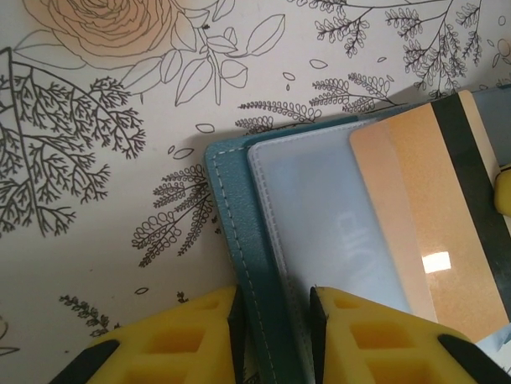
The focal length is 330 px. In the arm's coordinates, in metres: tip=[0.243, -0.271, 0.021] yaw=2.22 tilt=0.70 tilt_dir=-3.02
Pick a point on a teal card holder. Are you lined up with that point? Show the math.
Teal card holder: at (228, 191)
Where the gripper would land if it went straight down: (277, 302)
Gap right in the image ≈ -0.015 m
Gap up in the image ≈ 0.031 m
Image right, in the arm's axes = (cos(yaw), sin(yaw)) = (cos(2.22), sin(2.22)) = (-0.605, 0.797)
Image up, in the arm's axes = (-sin(yaw), cos(yaw)) = (-0.797, -0.605)
Move = gap right × image right + gap up × image up = -0.015 × (-0.605, 0.797) + 0.031 × (-0.797, -0.605) = (-0.016, -0.031) m
Target = tip + move = (0.243, -0.271) + (-0.016, -0.031) = (0.227, -0.302) m
Length of the move = √((-0.016)² + (-0.031)²) = 0.035 m
Lined up (within 0.02 m)? 0.035 ≥ 0.02, so no
